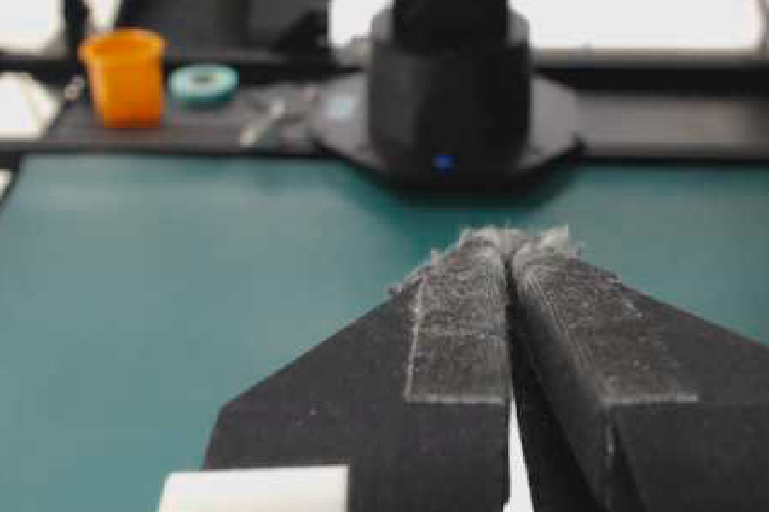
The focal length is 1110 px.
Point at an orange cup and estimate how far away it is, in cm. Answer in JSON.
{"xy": [125, 75], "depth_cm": 85.9}
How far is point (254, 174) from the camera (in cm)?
81.9
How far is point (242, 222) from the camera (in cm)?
75.8
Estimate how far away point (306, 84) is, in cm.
94.5
